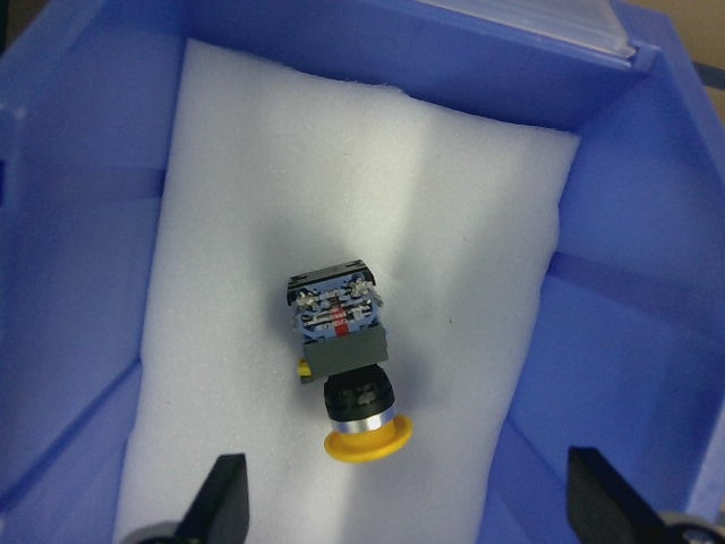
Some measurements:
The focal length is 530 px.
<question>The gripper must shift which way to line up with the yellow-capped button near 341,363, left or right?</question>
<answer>Left.</answer>
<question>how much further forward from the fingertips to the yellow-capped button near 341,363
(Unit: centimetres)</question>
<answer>About 4.9 centimeters.</answer>
